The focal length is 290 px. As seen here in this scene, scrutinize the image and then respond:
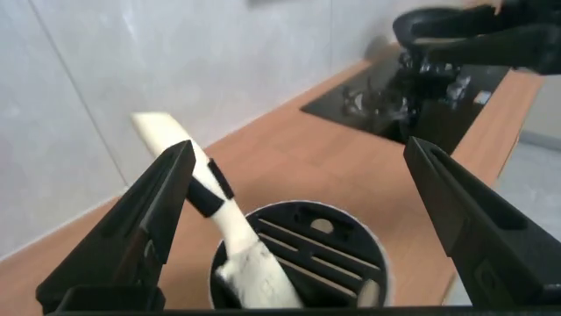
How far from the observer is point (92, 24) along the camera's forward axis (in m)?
0.499

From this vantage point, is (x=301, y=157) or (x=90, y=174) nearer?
(x=90, y=174)

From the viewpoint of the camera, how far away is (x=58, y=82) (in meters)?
0.493

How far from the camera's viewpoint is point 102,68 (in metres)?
0.535

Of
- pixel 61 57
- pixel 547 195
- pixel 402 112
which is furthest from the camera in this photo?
pixel 547 195

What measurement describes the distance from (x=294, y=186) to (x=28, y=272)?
1.630 feet

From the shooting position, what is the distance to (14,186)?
0.502 meters

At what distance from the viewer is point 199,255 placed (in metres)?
0.474

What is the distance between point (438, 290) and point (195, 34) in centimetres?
67.9

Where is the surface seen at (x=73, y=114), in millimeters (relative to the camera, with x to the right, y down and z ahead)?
(-386, -88, 529)

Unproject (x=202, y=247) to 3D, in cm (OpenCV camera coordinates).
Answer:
(-13.3, 14.7, 49.0)

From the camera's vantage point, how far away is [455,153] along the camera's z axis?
66.6 centimetres

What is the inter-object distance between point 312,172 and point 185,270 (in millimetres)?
343

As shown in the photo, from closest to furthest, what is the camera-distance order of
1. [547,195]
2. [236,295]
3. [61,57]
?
[236,295], [61,57], [547,195]

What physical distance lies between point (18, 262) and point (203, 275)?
0.341 meters

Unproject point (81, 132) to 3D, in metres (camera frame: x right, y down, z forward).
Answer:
(-0.385, -0.056, 0.552)

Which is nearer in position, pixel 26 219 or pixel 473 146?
pixel 26 219

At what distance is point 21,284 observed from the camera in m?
0.455

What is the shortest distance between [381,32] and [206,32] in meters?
0.802

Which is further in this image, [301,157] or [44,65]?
[301,157]

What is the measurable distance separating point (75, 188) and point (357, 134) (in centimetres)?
67.5

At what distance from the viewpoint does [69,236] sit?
534 millimetres

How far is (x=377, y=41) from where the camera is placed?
116.4cm
